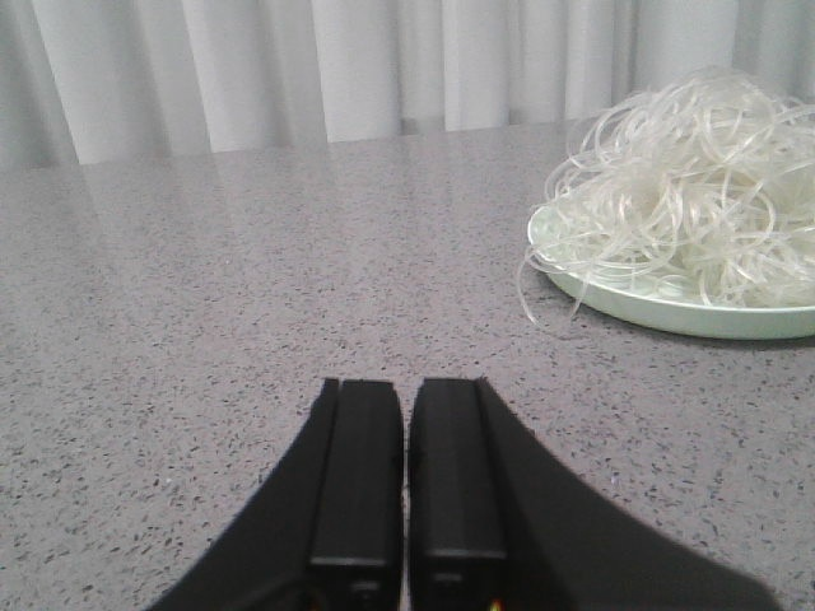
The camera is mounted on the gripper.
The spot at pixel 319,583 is 9.3 centimetres above the work surface.
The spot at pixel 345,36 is 10.5 centimetres above the work surface.
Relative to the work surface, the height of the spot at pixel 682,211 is 4.3 centimetres.
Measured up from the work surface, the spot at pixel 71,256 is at 0.0 centimetres.
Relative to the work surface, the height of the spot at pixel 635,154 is 6.3 centimetres.
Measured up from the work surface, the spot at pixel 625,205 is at 4.2 centimetres.
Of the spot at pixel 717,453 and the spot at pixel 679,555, the spot at pixel 717,453 is lower.
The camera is 15.2 centimetres above the work surface.
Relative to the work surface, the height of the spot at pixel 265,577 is 9.9 centimetres.
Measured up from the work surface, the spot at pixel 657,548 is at 9.6 centimetres.
